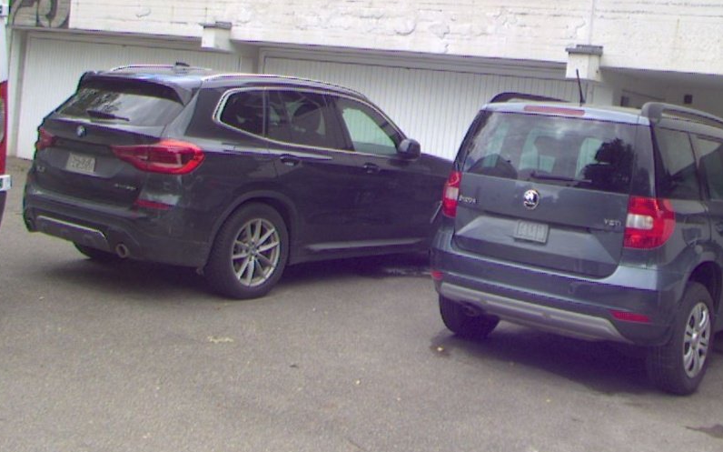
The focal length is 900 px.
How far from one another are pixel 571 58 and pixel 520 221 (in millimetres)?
4062

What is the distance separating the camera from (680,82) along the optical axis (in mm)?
9613

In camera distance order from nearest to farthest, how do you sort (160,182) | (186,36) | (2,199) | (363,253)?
(2,199) < (160,182) < (363,253) < (186,36)

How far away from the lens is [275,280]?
23.2ft

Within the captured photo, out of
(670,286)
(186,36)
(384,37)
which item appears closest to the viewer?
(670,286)

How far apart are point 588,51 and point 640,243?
4.29 meters

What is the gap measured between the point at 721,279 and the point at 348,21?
6656 millimetres

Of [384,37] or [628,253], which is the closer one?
[628,253]

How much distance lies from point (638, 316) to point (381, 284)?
134 inches

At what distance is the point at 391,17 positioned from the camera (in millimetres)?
10603

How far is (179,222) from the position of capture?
6.25 m

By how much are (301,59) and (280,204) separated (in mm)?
5601

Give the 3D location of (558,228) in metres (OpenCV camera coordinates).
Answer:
(1.15, 0.01, 5.18)

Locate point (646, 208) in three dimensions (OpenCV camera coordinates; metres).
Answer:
(1.63, -0.09, 4.99)

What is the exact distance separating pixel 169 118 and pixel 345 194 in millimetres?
1695

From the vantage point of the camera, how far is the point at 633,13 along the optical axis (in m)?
8.77

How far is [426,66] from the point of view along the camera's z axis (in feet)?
36.2

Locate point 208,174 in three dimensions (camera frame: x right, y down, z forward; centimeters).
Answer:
(-104, -35, 632)

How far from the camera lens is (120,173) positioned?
6.40 meters

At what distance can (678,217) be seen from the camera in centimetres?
484

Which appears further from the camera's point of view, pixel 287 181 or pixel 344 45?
pixel 344 45

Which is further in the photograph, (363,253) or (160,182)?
(363,253)

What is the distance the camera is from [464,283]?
5.64 metres
